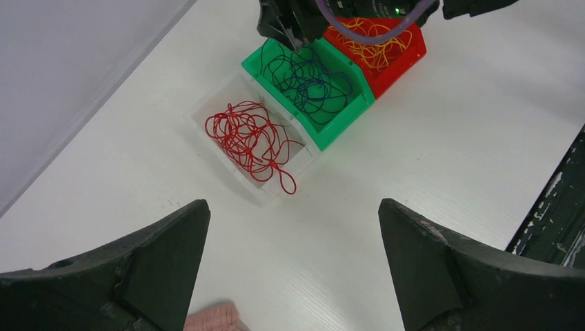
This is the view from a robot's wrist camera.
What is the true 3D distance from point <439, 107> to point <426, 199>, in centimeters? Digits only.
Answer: 15.5
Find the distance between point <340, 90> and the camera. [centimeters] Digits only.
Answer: 50.3
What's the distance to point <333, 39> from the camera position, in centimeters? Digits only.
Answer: 45.5
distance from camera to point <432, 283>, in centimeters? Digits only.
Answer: 9.1
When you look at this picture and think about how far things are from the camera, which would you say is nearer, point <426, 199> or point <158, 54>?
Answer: point <426, 199>
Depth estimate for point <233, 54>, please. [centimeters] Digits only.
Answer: 55.8
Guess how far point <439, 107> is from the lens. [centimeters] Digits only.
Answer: 48.9
